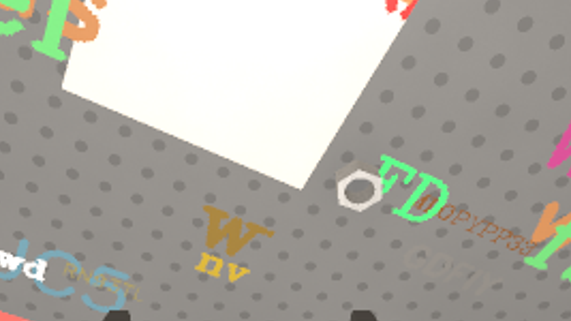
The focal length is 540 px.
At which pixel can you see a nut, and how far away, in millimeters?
(364, 193), 168 millimeters

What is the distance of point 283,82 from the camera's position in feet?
0.50

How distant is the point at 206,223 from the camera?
17.4cm

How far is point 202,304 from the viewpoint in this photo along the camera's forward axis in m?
0.19

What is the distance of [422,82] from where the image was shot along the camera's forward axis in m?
0.15

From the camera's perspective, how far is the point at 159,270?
18.3 cm
